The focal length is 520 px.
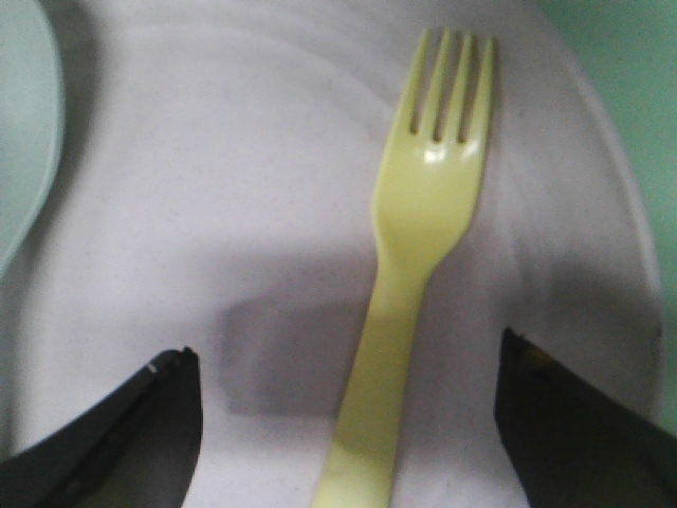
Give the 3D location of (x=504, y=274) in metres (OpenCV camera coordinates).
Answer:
(0.045, 0.009, 0.139)

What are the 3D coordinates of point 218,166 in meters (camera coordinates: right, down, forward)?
(-0.031, -0.020, 0.140)

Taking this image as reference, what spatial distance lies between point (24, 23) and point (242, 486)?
0.453 ft

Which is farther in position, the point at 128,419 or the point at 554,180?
the point at 554,180

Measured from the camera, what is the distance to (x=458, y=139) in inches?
5.11

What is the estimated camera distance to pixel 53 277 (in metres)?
0.144

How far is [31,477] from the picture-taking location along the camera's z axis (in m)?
0.069

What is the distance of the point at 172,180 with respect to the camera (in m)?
0.141

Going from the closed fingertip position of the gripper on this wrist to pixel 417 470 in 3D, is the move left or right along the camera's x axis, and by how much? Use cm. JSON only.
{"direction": "right", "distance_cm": 2.0}

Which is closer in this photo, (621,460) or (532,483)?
(621,460)

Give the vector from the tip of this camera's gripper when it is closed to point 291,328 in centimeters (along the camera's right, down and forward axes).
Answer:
(-1.5, -0.8, 2.6)

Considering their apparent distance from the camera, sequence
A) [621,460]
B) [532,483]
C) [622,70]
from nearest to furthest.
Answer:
[621,460] → [532,483] → [622,70]

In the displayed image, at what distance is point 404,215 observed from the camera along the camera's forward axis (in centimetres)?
13.1

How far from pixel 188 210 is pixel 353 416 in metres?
0.070

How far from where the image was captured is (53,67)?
0.460ft

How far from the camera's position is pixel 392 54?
13.6 centimetres

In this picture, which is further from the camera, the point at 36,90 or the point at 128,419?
the point at 36,90

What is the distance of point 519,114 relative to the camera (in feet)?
0.444

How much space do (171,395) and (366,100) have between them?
8.6 centimetres

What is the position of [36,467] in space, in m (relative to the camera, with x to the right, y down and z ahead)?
(-0.040, 0.031, 0.071)

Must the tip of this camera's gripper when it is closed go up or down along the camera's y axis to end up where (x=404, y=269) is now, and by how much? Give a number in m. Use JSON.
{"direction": "up", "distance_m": 0.025}

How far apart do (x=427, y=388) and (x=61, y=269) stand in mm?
105

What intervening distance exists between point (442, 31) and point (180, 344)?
10.8 centimetres

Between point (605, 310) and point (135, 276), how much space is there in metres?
0.125

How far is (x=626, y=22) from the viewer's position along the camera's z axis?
133 mm

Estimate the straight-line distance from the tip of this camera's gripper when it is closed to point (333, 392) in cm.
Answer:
2.9

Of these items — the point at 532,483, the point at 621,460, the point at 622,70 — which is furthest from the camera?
the point at 622,70
